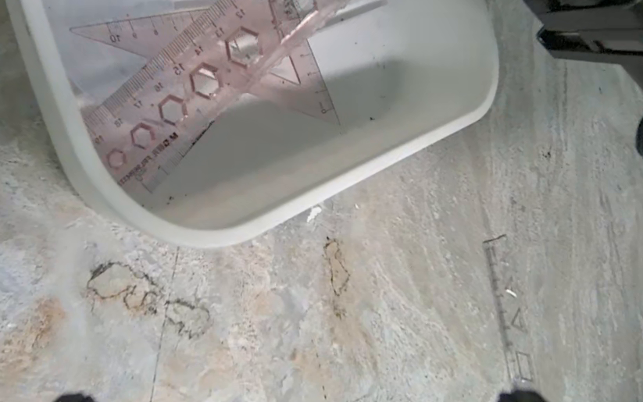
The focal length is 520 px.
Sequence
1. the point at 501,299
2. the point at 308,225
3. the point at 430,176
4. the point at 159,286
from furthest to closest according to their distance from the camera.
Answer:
the point at 501,299, the point at 430,176, the point at 308,225, the point at 159,286

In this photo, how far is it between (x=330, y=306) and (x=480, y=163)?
16.9 centimetres

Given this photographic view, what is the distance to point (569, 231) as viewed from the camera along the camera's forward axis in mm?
456

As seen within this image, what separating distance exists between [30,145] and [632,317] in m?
0.511

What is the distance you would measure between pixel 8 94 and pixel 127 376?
0.115 metres

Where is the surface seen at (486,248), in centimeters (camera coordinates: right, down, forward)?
(11.3, 2.9, 37.9)

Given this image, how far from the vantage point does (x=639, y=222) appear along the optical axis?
0.547 m

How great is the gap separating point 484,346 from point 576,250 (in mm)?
149

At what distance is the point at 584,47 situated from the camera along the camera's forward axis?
0.212 meters

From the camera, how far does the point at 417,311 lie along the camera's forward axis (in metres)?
0.330

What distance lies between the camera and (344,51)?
1.023 feet

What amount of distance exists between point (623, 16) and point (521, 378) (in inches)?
10.89

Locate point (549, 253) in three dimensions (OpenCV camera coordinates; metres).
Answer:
(0.178, 0.036, 0.431)

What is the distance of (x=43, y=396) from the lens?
0.199 meters

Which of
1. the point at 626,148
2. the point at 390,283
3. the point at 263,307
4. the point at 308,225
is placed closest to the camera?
the point at 263,307

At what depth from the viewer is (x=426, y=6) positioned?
30.8cm

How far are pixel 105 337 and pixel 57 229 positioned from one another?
4.4 centimetres

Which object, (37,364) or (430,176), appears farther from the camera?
(430,176)

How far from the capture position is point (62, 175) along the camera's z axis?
0.209 metres

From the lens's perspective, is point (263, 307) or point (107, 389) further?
point (263, 307)

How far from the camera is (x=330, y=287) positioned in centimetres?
29.0

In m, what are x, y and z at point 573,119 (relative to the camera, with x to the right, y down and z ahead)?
(0.231, -0.073, 0.490)
